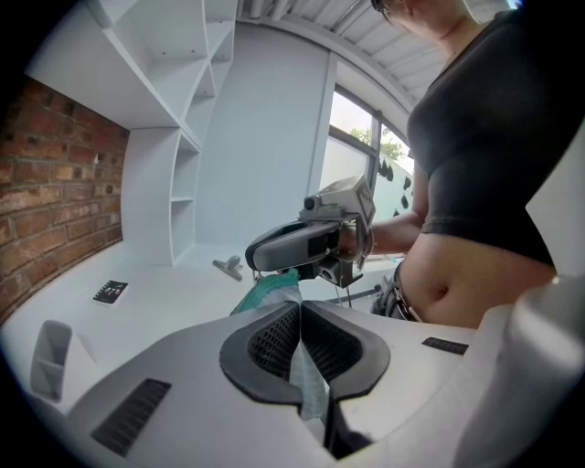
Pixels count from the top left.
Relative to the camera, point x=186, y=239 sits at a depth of 64.7 centimeters.
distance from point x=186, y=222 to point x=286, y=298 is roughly 79.2 centimeters
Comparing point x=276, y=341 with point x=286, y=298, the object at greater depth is point x=286, y=298.
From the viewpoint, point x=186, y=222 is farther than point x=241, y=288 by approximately 21.4 centimeters.
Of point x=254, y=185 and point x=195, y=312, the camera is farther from point x=254, y=185.
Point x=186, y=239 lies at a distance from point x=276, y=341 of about 82.3 centimeters.
